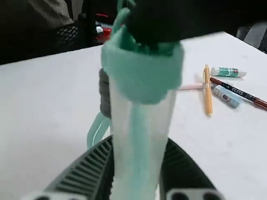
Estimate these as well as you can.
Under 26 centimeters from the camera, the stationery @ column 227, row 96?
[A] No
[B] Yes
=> A
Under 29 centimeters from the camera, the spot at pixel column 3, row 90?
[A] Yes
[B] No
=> B
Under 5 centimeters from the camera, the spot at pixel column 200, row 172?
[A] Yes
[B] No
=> B
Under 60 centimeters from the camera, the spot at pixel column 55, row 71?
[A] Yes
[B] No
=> A
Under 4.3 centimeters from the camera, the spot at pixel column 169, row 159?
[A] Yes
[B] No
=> B
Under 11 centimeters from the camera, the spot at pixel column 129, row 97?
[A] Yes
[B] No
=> A
